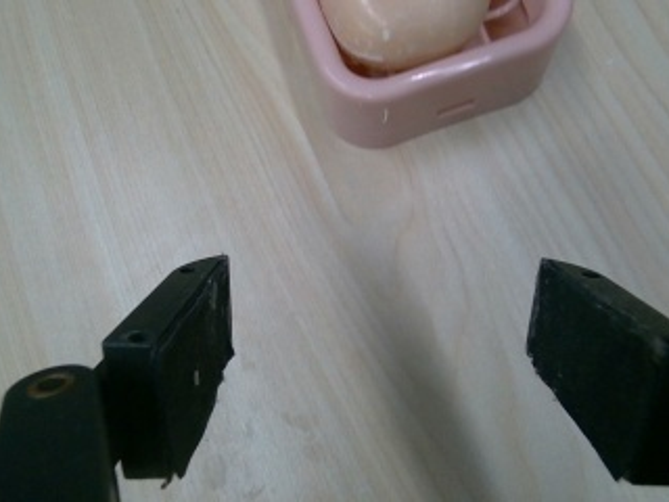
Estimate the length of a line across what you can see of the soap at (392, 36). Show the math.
Actual size ≈ 4.5 cm
Edge pixels: (333, 36), (475, 36)
Size in pixels = 475 − 333 = 142 px
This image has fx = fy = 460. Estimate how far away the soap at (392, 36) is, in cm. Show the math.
Distance from the camera = focal length × actual size / size in pixels = 460 × 4.5 / 142 = 14.6 cm
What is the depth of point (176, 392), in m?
0.071
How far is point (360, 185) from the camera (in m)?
0.170
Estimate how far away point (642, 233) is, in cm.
15.7
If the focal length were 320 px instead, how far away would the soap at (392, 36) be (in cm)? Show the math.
Distance from the camera = focal length × actual size / size in pixels = 320 × 4.5 / 142 = 10.1 cm
